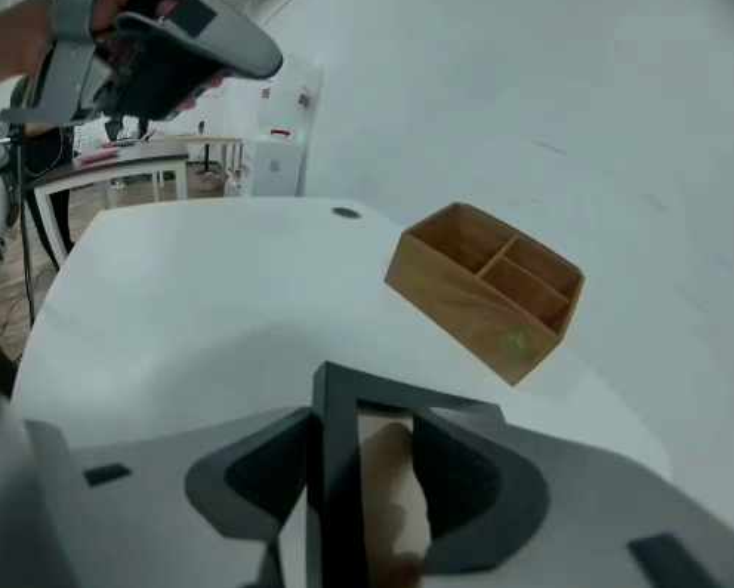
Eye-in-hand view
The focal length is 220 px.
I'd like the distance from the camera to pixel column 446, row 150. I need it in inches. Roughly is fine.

Roughly 22 in

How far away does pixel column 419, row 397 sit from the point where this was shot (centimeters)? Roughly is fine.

Roughly 11 cm

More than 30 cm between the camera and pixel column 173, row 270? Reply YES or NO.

NO

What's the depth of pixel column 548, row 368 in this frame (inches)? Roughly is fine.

Roughly 10 in

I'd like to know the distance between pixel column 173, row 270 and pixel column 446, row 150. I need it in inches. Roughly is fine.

Roughly 27 in

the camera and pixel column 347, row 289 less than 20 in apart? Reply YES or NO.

YES

